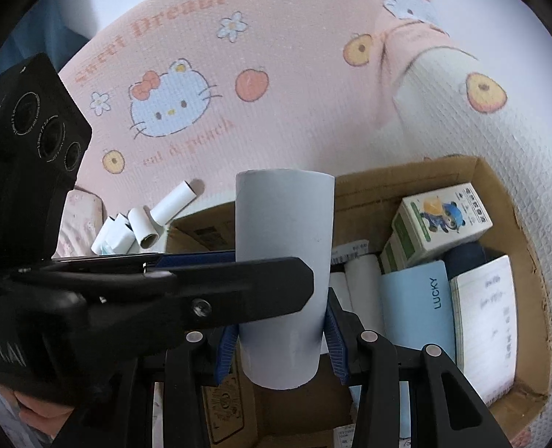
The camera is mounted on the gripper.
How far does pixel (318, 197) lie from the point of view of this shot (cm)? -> ~8.0 cm
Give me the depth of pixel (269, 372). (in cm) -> ~8.5 cm
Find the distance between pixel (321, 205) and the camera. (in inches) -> ~3.2 in
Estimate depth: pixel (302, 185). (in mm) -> ~77 mm
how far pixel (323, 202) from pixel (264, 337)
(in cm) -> ~5.9 cm
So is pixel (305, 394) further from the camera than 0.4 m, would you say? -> Nope
